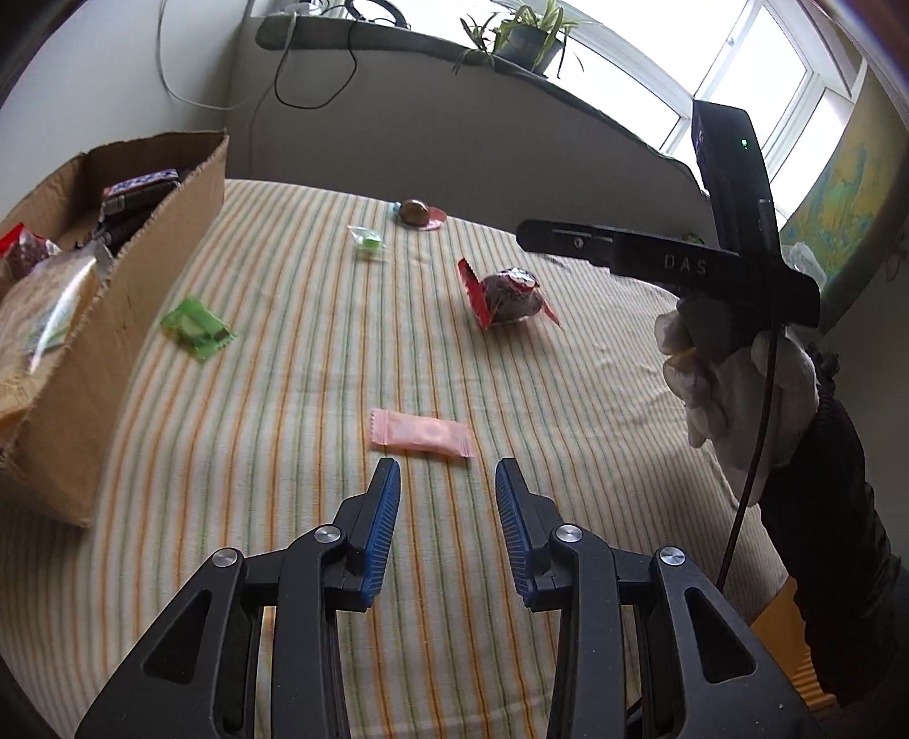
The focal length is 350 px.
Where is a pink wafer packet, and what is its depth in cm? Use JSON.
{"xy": [421, 434], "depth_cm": 16.0}
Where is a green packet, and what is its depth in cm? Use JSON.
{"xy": [196, 328], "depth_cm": 14.5}
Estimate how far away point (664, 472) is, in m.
0.208
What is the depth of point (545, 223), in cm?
16.3
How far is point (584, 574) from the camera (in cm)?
6.2
